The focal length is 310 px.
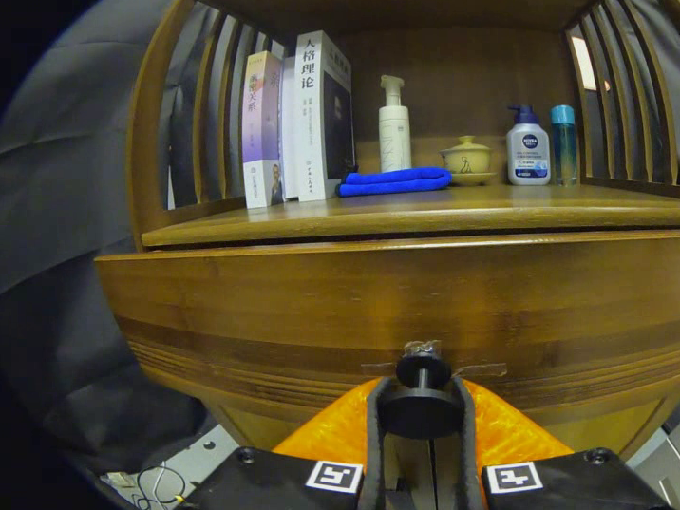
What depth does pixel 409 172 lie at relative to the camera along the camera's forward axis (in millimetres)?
352

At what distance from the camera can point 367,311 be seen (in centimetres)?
16.4

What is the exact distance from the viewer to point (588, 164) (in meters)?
0.367

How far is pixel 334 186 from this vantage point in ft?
1.286

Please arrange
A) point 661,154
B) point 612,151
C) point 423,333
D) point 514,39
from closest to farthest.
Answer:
point 423,333 → point 661,154 → point 612,151 → point 514,39

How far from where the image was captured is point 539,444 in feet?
0.219

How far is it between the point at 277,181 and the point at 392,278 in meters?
0.283

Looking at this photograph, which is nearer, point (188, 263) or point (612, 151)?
point (188, 263)

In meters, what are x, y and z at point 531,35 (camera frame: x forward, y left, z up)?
(0.348, -0.301, 0.477)

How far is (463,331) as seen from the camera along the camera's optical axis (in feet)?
0.492

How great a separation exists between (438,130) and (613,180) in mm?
298

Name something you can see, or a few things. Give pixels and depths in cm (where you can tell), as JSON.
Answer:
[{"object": "glazed ceramic pot", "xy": [466, 158], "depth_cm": 37.7}, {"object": "countertop", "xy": [441, 215]}, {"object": "drawer", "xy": [436, 305], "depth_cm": 15.1}, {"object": "knob", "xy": [422, 400], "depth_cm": 11.0}, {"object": "folded cloth", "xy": [395, 181], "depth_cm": 35.3}]

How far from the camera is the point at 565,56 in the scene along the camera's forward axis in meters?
0.336

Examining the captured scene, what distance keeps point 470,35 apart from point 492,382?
2.012 ft

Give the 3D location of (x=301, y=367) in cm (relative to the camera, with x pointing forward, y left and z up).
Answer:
(18.9, 2.9, -8.1)

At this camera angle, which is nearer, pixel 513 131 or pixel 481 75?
pixel 513 131

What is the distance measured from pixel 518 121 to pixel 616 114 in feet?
0.487

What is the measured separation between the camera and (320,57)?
32.0cm
